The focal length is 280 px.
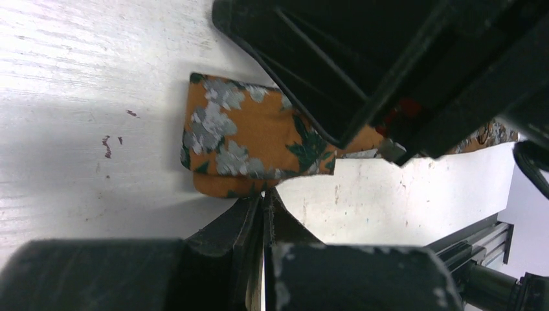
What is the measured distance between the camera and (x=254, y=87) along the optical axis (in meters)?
0.119

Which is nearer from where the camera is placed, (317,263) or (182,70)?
(317,263)

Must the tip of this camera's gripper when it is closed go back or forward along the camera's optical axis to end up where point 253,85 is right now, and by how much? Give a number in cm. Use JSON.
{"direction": "back", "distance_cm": 3.0}

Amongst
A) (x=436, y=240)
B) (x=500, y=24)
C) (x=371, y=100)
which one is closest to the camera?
(x=500, y=24)

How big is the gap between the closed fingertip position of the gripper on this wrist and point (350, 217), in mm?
103

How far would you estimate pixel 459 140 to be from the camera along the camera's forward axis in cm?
7.6

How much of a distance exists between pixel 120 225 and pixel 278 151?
0.241ft

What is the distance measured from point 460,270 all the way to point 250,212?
0.446 m

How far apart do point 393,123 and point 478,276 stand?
0.459m

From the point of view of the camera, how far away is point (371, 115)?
8.9 centimetres

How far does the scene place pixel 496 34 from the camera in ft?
0.203

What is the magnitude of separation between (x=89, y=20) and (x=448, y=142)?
0.126 m

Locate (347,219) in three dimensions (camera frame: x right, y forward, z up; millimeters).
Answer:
(59, 221, -48)

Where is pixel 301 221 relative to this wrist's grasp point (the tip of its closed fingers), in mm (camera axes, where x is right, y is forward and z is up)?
(24, 37, -24)

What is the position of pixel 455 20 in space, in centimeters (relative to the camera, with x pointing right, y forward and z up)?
(4.0, 6.1, 3.0)

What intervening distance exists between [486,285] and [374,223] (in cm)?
29.6

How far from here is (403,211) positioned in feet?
0.919

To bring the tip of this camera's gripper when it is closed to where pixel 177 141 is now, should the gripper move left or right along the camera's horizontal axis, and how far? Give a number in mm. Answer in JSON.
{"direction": "left", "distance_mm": 38}

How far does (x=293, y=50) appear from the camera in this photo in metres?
0.103

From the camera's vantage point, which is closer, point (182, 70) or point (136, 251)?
point (136, 251)

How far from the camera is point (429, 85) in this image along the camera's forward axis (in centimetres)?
7.5

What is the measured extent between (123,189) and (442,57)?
12.0 cm

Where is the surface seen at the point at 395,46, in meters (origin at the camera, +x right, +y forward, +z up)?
(0.036, 0.081, 0.033)

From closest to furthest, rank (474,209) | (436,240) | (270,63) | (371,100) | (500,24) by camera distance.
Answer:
(500,24), (371,100), (270,63), (436,240), (474,209)

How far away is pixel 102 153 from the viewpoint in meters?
0.108

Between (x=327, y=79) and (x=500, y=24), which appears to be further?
(x=327, y=79)

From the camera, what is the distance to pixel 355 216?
22.6 cm
